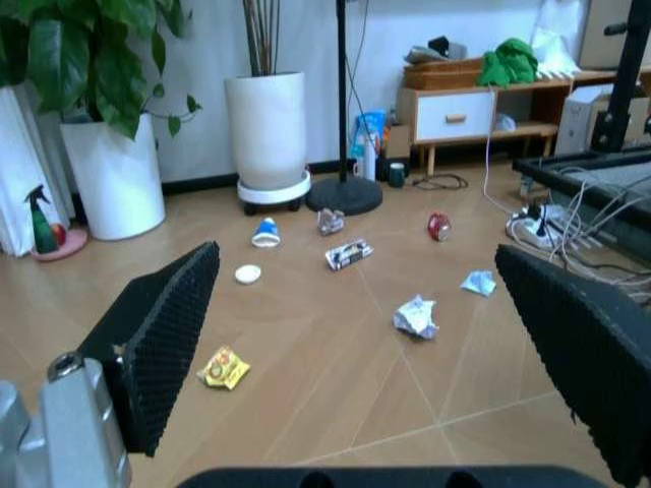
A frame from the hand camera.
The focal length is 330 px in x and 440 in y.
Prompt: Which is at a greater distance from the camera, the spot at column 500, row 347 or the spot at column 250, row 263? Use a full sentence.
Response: Of the pair the spot at column 500, row 347 and the spot at column 250, row 263, the one farther out is the spot at column 250, row 263.

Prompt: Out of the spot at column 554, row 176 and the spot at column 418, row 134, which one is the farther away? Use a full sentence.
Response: Of the spot at column 554, row 176 and the spot at column 418, row 134, the one sitting further away is the spot at column 418, row 134.

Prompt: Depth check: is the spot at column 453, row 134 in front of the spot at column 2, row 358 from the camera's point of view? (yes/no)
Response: No

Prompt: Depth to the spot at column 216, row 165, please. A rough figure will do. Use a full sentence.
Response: In this image, the depth of the spot at column 216, row 165 is roughly 202 cm.

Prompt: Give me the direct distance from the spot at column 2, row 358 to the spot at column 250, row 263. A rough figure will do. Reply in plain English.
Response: Straight-line distance, the spot at column 2, row 358 to the spot at column 250, row 263: 76 cm.

